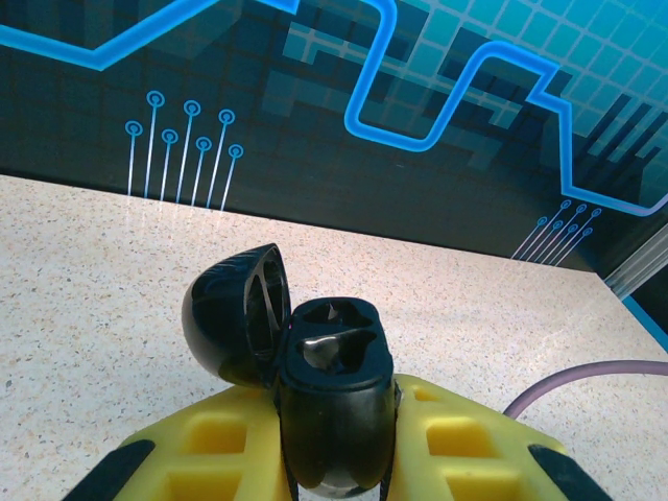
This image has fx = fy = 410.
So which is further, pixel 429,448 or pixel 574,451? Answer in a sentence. Pixel 574,451 is deeper.
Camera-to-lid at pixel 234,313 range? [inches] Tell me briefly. 2.9 in, roughly.
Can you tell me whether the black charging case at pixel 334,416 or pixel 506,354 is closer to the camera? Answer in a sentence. The black charging case at pixel 334,416 is nearer.
